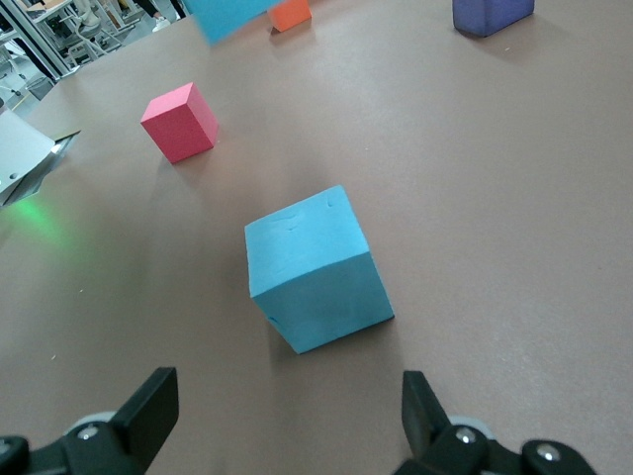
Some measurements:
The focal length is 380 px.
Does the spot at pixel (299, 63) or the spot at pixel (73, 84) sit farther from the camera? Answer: the spot at pixel (73, 84)
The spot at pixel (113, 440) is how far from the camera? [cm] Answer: approx. 10.3 cm
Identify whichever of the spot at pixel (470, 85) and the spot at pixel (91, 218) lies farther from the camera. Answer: the spot at pixel (91, 218)
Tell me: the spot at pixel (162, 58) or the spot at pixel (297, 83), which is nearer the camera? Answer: the spot at pixel (297, 83)
